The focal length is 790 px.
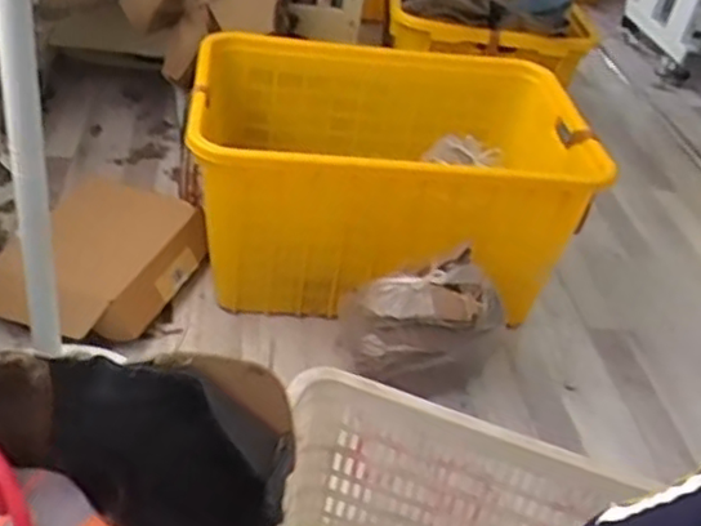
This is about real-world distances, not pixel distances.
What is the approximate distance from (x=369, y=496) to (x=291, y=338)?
1.608 feet

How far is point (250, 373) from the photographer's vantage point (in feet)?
1.460

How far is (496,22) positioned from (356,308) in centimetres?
86.7

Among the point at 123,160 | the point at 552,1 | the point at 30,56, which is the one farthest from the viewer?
the point at 123,160

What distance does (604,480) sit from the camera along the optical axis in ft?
3.120

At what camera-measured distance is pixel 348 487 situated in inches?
43.76

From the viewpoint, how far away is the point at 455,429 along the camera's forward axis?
976 mm

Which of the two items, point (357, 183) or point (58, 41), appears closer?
point (357, 183)

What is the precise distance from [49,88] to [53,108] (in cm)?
9.3

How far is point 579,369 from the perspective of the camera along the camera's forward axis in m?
1.557

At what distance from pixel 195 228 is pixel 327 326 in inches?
14.49

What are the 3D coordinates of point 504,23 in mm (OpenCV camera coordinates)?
(348, -540, 1803)

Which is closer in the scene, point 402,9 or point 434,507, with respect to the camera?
point 434,507

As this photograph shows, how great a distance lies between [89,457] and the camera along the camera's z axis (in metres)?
0.435

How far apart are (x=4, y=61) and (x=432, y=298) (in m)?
0.704

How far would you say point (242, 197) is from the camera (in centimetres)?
138.2

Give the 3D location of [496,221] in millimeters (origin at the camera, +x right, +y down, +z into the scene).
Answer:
(256, -73, 1399)

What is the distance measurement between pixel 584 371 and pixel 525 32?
2.537ft

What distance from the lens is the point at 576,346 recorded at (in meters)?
1.604

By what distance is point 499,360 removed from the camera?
1.518 m

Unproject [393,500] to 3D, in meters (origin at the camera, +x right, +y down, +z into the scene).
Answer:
(0.059, 0.325, 1.088)

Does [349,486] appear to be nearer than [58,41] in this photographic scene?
Yes

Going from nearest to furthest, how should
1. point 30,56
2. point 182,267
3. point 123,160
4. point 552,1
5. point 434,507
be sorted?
point 30,56
point 434,507
point 182,267
point 552,1
point 123,160
